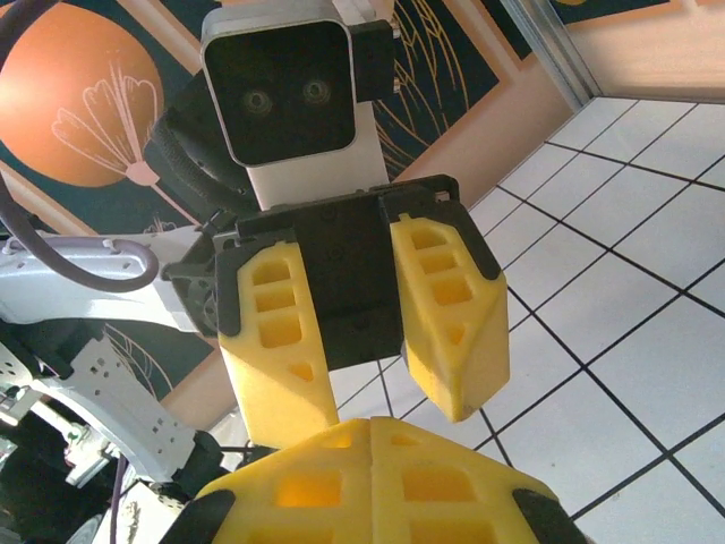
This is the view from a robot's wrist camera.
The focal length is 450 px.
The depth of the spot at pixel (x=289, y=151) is 0.16 meters.
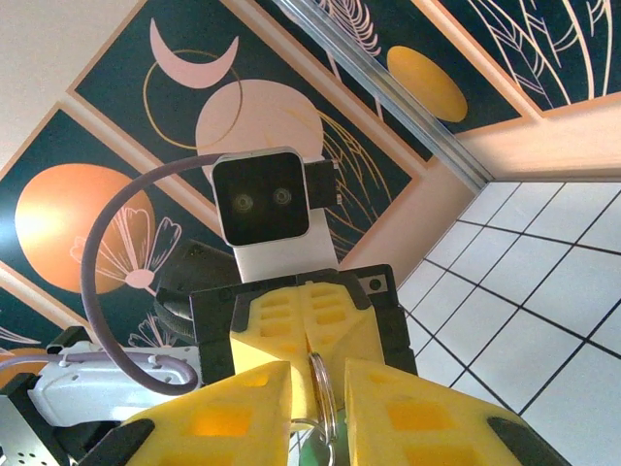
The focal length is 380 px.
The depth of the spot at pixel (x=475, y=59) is 0.52 meters.
